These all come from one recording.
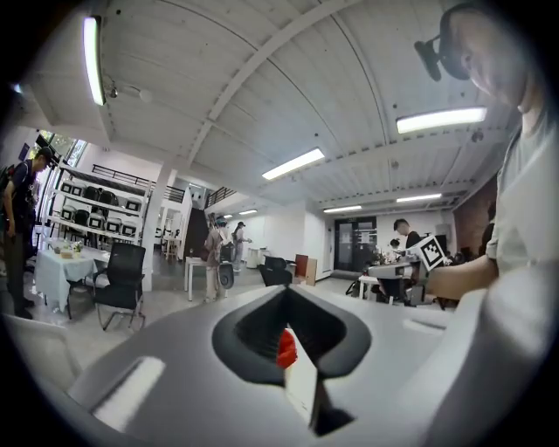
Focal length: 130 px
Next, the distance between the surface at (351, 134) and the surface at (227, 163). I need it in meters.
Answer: 2.57m
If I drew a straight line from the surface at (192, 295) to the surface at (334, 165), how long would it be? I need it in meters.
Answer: Roughly 3.93m in a straight line.
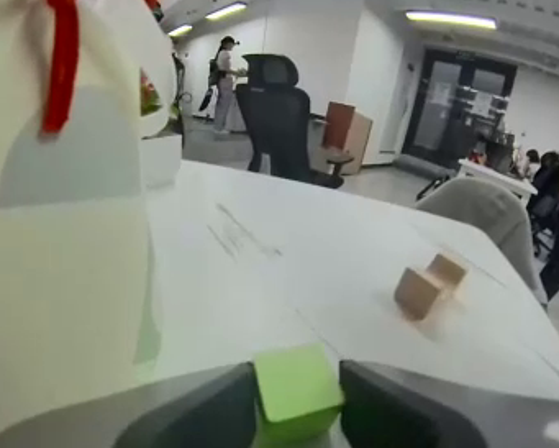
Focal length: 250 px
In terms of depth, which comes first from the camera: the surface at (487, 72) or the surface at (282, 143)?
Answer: The surface at (282, 143) is nearer the lens.
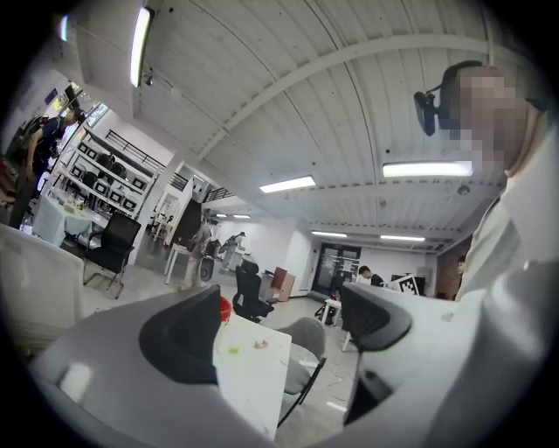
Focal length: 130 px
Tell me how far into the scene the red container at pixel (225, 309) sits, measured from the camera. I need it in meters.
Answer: It's about 0.50m away.
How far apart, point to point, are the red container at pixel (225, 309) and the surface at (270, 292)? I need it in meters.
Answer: 3.36m or so.
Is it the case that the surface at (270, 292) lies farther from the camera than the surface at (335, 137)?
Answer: Yep
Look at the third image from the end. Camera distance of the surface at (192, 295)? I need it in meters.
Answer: It's about 2.23m away.
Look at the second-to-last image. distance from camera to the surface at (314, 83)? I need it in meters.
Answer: I'd say 3.53m.
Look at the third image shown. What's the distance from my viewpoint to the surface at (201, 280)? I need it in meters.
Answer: The depth is 2.13m.
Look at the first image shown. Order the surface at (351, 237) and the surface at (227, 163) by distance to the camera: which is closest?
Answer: It looks like the surface at (227, 163) is nearer.
